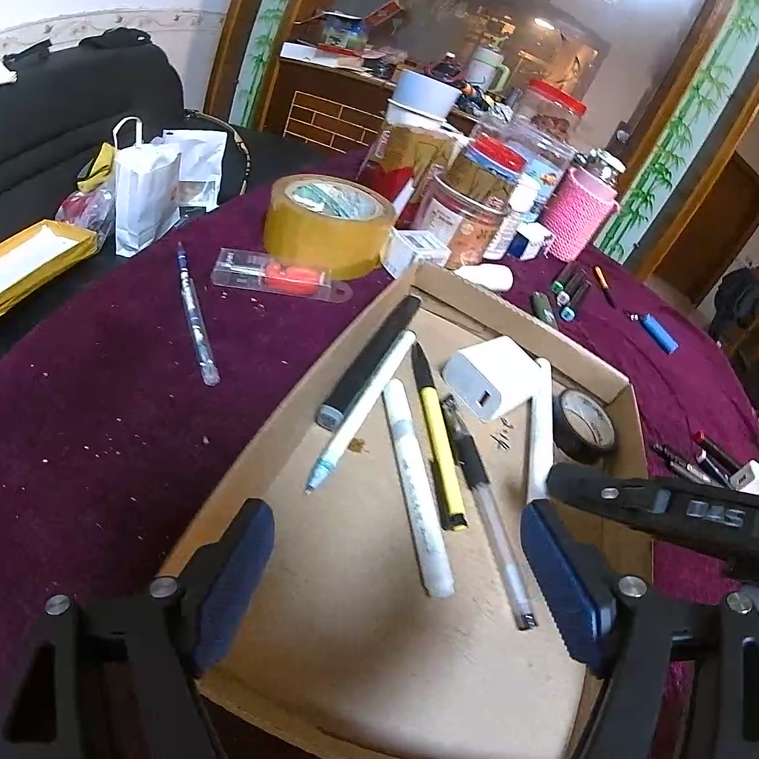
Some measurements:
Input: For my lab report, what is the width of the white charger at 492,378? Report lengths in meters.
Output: 0.053 meters
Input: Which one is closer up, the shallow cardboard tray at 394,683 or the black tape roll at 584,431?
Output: the shallow cardboard tray
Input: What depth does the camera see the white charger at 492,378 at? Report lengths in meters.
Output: 0.250 meters
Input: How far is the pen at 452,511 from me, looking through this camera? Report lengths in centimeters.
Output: 20.0 centimeters
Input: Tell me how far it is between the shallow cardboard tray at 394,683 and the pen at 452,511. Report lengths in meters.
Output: 0.092 meters
